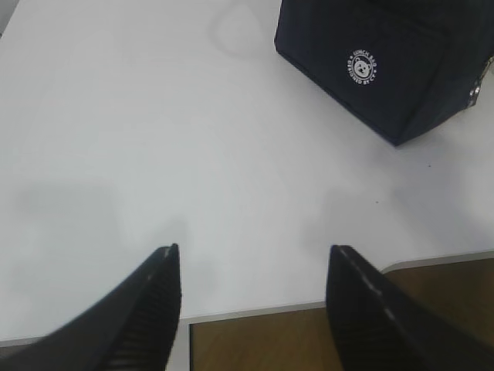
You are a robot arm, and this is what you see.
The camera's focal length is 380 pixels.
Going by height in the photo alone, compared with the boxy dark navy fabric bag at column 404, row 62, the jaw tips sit lower.
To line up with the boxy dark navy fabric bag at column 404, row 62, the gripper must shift right.
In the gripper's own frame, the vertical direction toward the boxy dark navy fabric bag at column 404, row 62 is up.
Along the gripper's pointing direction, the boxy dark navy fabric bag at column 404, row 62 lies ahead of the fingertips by 23.0 cm.
